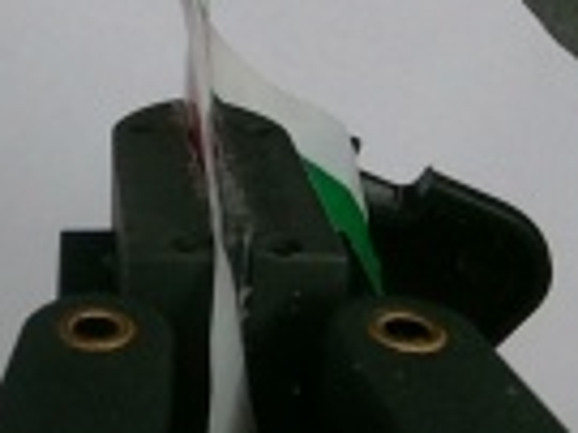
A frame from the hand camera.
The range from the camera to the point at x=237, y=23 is 37.8 centimetres.
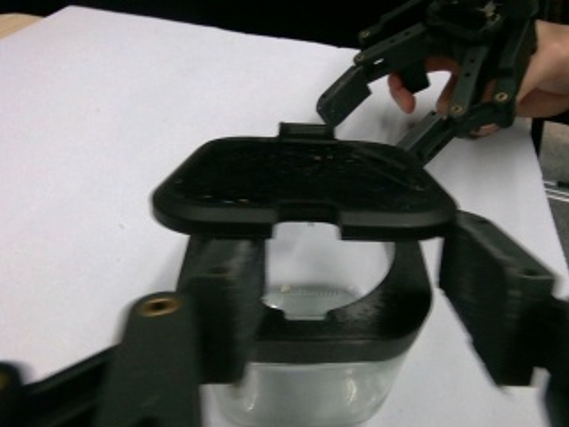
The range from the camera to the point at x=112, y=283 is 20.9 centimetres.
